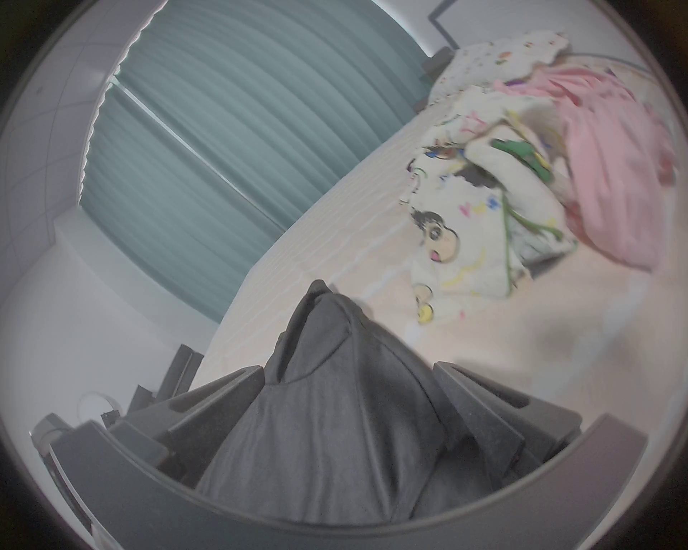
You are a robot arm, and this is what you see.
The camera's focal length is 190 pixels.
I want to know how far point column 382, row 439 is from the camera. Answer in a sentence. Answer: The depth is 94 mm.
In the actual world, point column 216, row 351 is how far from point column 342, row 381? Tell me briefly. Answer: Around 658 mm.
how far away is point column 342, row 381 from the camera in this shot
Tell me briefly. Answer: Looks like 152 mm.
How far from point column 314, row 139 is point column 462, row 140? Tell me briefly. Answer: Around 1359 mm.
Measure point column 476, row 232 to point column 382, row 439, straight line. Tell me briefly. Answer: Just about 150 mm.
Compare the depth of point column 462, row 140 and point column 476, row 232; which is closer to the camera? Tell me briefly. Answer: Point column 476, row 232, I think.
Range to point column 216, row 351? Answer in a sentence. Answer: The depth is 575 mm.
